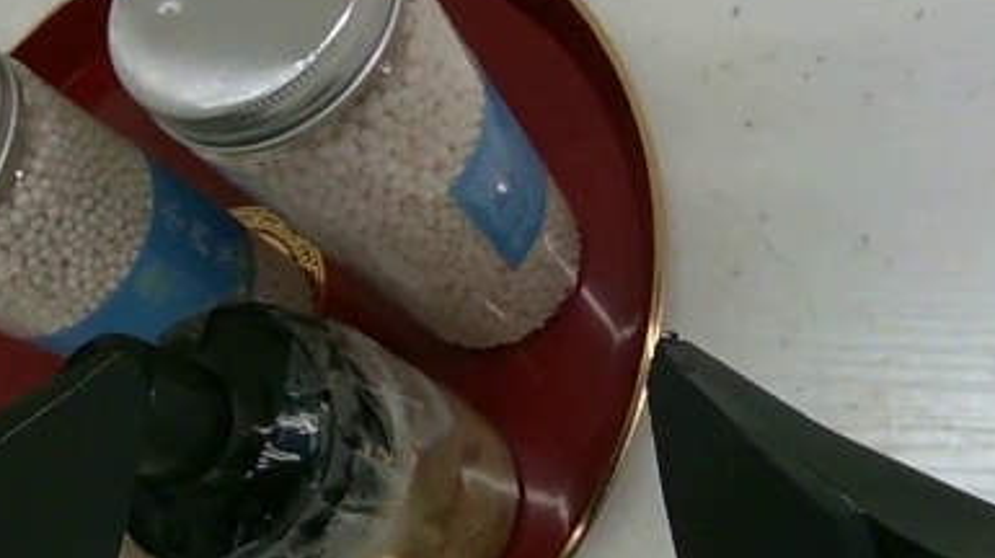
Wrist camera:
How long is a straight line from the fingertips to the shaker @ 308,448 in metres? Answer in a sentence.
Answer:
The gap between the jaw tips and the shaker @ 308,448 is about 0.053 m.
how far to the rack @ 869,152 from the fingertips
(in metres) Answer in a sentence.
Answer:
I don't see the rack anywhere in the frame.
